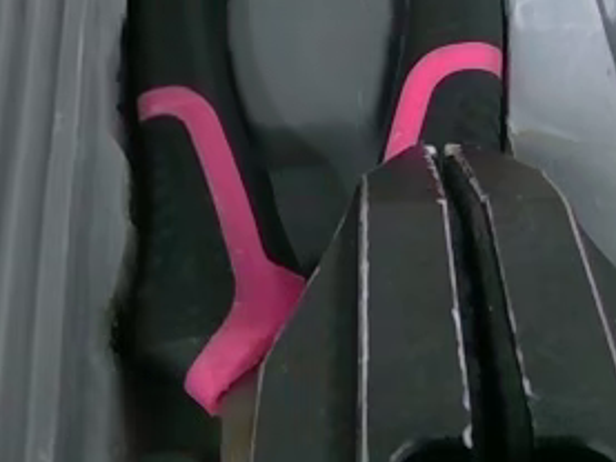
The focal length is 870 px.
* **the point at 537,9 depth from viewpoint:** 125 mm.
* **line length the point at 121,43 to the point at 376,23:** 39 mm.
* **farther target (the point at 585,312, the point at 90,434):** The point at 90,434.
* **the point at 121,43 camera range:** 126 mm.
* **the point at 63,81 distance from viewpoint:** 120 mm.
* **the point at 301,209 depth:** 124 mm.
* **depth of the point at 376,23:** 133 mm.
